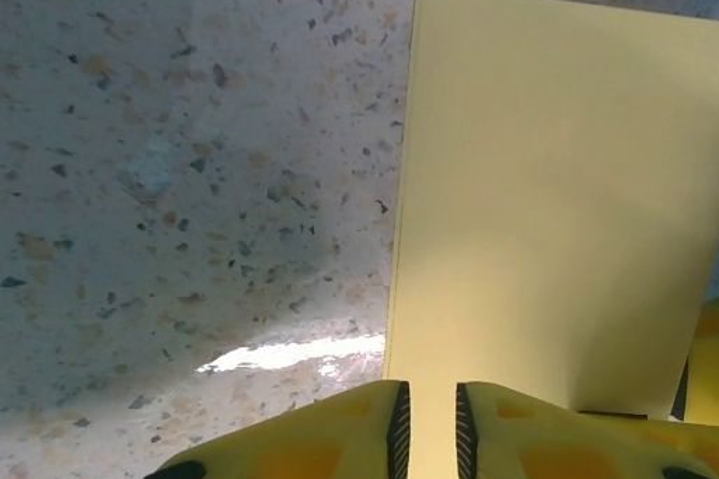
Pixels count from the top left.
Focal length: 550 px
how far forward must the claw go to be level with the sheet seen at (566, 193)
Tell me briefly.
4.7 cm ahead.
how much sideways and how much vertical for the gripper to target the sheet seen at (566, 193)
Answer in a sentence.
I'd say 3.1 cm to the right and 1.8 cm up.
